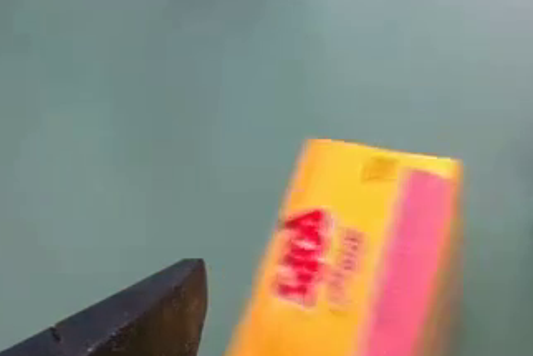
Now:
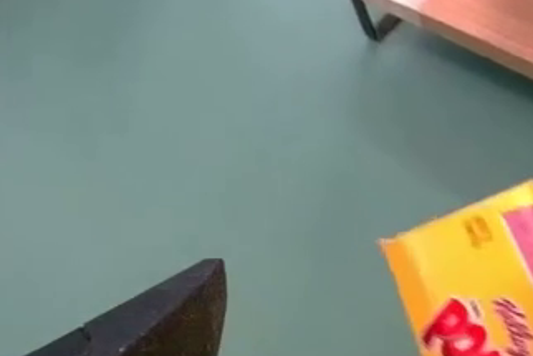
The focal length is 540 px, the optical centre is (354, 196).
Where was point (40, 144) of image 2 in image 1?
[59, 263]
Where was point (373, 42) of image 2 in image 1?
out of view
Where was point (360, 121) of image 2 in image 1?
out of view
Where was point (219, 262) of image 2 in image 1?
on the gripper
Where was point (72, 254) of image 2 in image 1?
out of view
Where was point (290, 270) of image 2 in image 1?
out of view
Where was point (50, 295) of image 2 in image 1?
out of view
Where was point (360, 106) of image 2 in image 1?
out of view
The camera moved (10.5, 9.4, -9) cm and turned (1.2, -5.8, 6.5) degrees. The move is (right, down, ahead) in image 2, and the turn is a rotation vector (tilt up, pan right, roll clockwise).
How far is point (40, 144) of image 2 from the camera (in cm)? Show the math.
Match in image 1: (59, 263)
Lens distortion: small
With the camera's turn undone = (59, 263) rotated by (-1.2, 5.8, -6.5) degrees = (135, 300)
Disparity in y = 300 - 144 = 156 px
Pixels from centre = 300 - 196 = 104 px
Depth = (focal length * move down - pixels from centre * move ahead) / disparity = (540 * 9.4 - 104 * (-9)) / 156 = (5076 - (-936)) / 156 = 6012 / 156 = 38.5 cm
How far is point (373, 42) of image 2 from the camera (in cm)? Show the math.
Match in image 1: out of view, so can't triangulate
Depth ~ 33.5 cm
